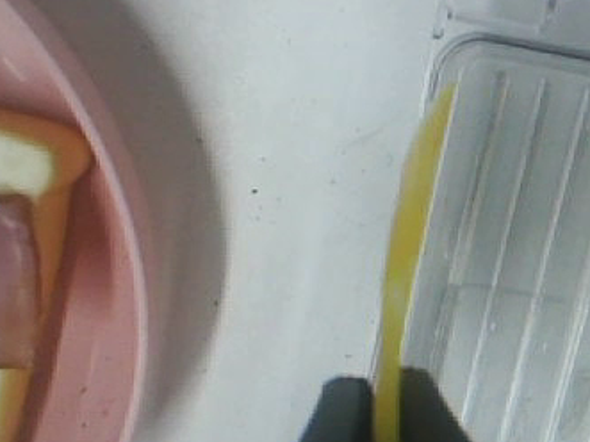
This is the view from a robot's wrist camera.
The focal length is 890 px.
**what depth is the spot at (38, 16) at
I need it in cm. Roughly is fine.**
around 21 cm

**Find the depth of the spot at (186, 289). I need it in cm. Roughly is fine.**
around 25 cm

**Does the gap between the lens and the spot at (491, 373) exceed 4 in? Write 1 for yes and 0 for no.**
1

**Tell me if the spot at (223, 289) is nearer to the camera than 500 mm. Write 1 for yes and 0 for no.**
1

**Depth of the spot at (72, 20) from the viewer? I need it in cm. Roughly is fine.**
around 23 cm

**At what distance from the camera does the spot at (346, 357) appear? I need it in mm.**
around 244 mm

